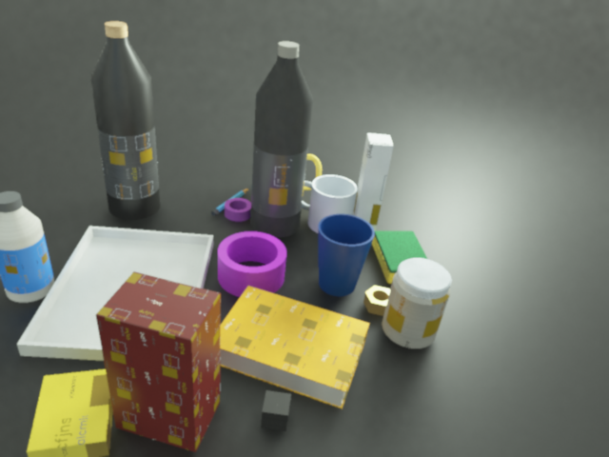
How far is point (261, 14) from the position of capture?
7.515ft

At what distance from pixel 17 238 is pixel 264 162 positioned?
35.8cm

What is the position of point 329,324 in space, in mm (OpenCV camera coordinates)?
(33, 125, 673)

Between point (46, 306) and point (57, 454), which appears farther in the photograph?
point (46, 306)

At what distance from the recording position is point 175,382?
48.5 cm

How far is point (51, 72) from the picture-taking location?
1.434m

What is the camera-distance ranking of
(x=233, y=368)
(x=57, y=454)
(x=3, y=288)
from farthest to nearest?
(x=3, y=288)
(x=233, y=368)
(x=57, y=454)

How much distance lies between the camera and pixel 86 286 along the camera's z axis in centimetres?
73.0

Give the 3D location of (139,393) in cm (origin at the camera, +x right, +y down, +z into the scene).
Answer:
(-16.4, 16.4, 51.0)

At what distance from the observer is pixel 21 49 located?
158.0 cm

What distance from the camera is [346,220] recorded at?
0.770 metres

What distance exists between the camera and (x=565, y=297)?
818 millimetres

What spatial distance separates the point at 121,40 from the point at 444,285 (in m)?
0.569

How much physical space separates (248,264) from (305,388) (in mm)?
259

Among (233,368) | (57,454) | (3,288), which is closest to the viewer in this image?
(57,454)

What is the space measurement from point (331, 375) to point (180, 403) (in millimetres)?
184

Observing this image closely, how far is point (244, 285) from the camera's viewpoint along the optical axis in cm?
73.3

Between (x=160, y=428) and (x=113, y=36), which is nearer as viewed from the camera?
(x=160, y=428)

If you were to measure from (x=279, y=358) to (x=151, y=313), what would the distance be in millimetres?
200

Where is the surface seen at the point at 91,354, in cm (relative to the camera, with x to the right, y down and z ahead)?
(-25.8, 15.3, 62.3)

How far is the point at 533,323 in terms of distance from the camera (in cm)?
76.0

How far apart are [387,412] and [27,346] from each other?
0.436 m

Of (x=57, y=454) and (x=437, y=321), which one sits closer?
(x=57, y=454)
